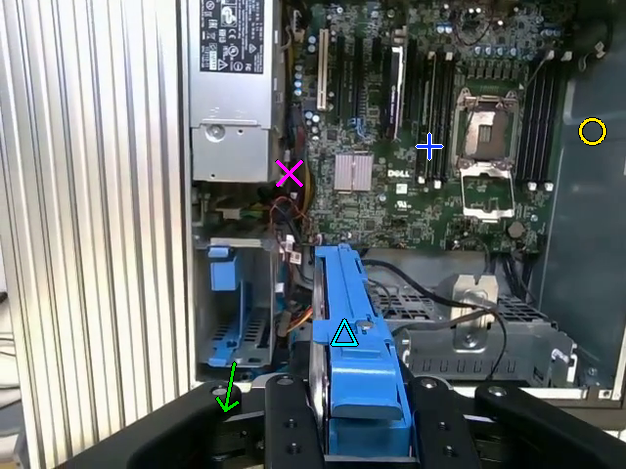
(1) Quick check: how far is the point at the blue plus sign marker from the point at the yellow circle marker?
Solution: 17.2 cm
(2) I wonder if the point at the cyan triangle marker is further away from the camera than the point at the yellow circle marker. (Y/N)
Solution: N
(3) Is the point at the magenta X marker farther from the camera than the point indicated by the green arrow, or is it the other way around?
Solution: the point at the magenta X marker
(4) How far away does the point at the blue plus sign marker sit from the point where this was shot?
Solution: 46.6 cm
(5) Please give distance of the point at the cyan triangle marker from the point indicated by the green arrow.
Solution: 3.9 cm
